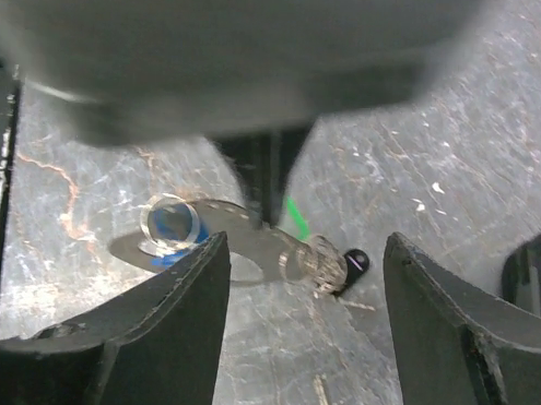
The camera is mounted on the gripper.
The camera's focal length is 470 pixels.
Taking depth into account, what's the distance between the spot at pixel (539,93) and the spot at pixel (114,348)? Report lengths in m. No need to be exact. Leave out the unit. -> 0.48
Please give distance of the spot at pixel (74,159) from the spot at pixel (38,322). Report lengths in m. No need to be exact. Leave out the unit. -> 0.13
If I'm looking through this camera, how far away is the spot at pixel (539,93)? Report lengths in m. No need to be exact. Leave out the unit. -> 0.44
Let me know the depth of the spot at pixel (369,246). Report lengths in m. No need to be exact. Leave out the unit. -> 0.38
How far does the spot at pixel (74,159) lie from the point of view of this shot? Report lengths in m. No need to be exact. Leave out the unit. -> 0.41
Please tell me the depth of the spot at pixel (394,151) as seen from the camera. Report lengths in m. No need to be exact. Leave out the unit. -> 0.41
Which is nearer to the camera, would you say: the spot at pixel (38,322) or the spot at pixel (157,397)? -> spot at pixel (157,397)
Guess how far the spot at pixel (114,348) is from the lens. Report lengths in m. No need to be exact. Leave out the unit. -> 0.07
